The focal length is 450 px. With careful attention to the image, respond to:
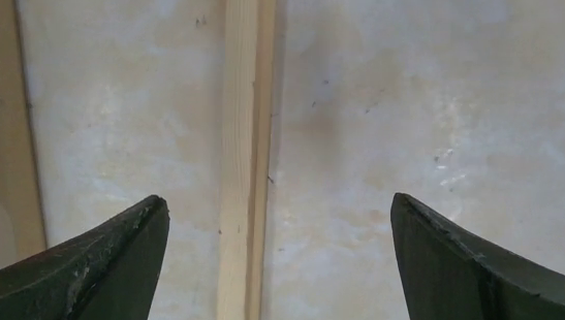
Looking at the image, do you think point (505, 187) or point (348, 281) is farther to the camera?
point (348, 281)

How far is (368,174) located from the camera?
22.3cm

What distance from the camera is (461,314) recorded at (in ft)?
0.302

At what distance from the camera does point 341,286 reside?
9.47 inches

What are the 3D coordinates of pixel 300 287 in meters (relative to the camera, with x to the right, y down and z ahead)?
(0.010, 0.068, 0.243)

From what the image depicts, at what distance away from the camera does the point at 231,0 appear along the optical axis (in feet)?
0.678

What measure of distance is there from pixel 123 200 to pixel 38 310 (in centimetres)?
17.1

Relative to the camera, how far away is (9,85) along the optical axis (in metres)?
0.225

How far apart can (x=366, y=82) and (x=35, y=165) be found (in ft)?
0.579

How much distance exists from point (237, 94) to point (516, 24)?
0.134m

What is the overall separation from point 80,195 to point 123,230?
0.146 m

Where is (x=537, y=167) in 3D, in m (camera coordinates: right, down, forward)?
(0.125, 0.004, 0.215)

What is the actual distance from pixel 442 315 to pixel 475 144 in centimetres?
13.2

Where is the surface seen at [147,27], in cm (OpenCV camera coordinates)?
(-6.5, -6.4, 21.3)

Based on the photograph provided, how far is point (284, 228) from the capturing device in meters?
0.235

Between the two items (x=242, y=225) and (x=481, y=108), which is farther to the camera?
(x=242, y=225)

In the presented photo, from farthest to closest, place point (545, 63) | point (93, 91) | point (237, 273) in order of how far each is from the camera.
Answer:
point (237, 273) > point (93, 91) > point (545, 63)

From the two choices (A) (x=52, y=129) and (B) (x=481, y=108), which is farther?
(A) (x=52, y=129)

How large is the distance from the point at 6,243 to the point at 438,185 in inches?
9.17

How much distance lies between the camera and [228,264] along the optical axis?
24.3 cm

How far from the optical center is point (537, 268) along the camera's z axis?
8.5 cm

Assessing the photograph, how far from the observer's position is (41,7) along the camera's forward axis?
215mm

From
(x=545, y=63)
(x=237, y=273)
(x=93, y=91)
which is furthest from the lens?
(x=237, y=273)
